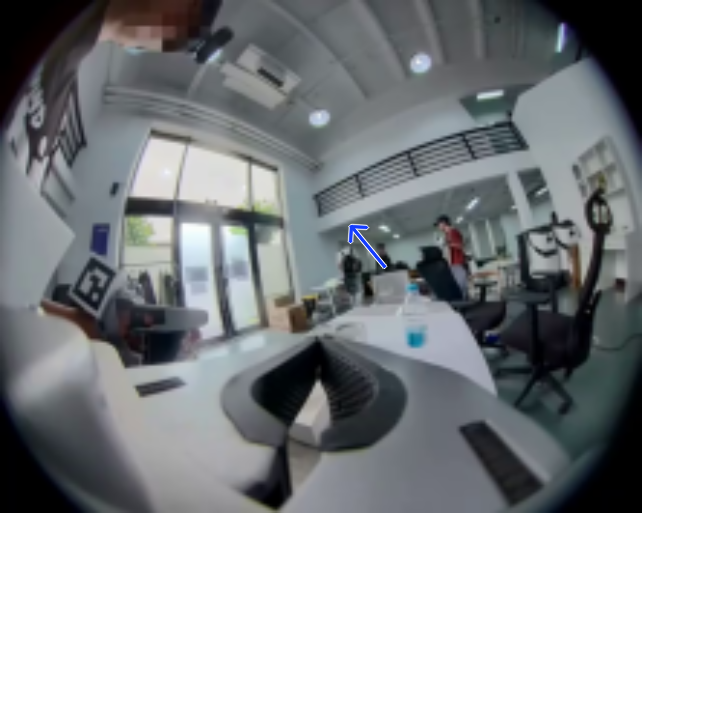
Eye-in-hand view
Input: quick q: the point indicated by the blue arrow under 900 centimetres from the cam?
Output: yes
